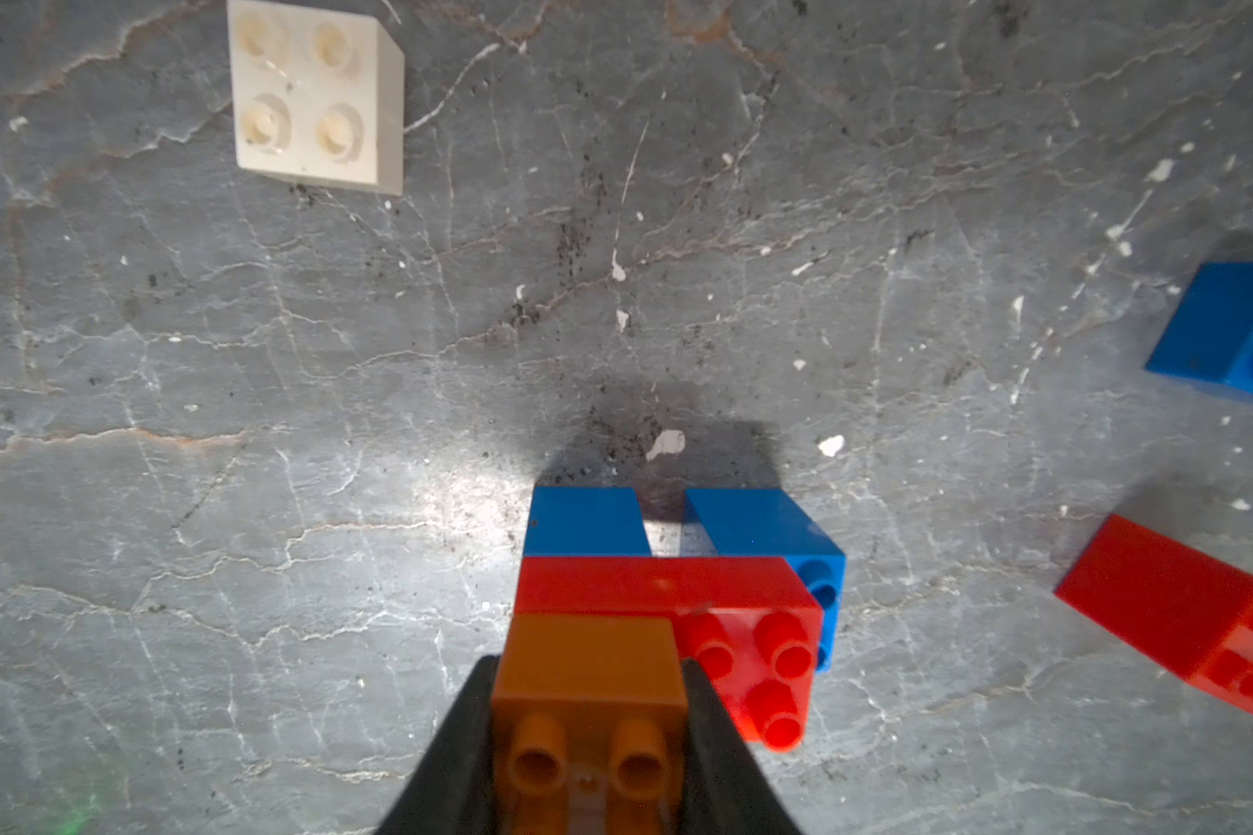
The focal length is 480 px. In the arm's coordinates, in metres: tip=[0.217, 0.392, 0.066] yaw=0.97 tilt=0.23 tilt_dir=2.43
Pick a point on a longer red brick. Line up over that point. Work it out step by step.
Longer red brick: at (673, 590)
Where the gripper would land: (595, 681)
Error right in the picture: about 0.018 m
Error up in the picture: about 0.010 m
Picture right, in the arm's axes = (cos(yaw), sin(yaw)) = (cos(0.97), sin(0.97)) = (0.565, 0.825)
Picture up, in the arm's axes = (-sin(yaw), cos(yaw)) = (-0.825, 0.565)
Move = error right * picture right + error up * picture up = 0.018 * (0.565, 0.825) + 0.010 * (-0.825, 0.565) = (0.002, 0.020) m
New position = tip + move = (0.217, 0.392) + (0.002, 0.020) = (0.219, 0.412) m
Distance to move = sqrt(0.002^2 + 0.020^2) = 0.02010 m
Already lined up (within 0.02 m)? 0.02010 >= 0.02, so no
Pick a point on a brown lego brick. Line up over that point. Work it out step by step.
Brown lego brick: at (589, 645)
Where the gripper would land: (595, 681)
Error right in the picture: about -0.002 m
Error up in the picture: about 0.011 m
Picture right, in the arm's axes = (cos(yaw), sin(yaw)) = (cos(0.97), sin(0.97)) = (0.565, 0.825)
Picture up, in the arm's axes = (-sin(yaw), cos(yaw)) = (-0.825, 0.565)
Move = error right * picture right + error up * picture up = -0.002 * (0.565, 0.825) + 0.011 * (-0.825, 0.565) = (-0.010, 0.005) m
New position = tip + move = (0.217, 0.392) + (-0.010, 0.005) = (0.207, 0.397) m
Distance to move = sqrt((-0.010)^2 + 0.005^2) = 0.011 m
Already lined up (within 0.02 m)? 0.011 < 0.02, so yes
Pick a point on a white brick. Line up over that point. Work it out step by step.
White brick: at (313, 89)
Where the gripper would land: (595, 681)
Error right in the picture: about -0.062 m
Error up in the picture: about 0.109 m
Picture right, in the arm's axes = (cos(yaw), sin(yaw)) = (cos(0.97), sin(0.97)) = (0.565, 0.825)
Picture up, in the arm's axes = (-sin(yaw), cos(yaw)) = (-0.825, 0.565)
Move = error right * picture right + error up * picture up = -0.062 * (0.565, 0.825) + 0.109 * (-0.825, 0.565) = (-0.125, 0.010) m
New position = tip + move = (0.217, 0.392) + (-0.125, 0.010) = (0.092, 0.402) m
Distance to move = sqrt((-0.125)^2 + 0.010^2) = 0.125 m
Already lined up (within 0.02 m)? 0.125 >= 0.02, so no
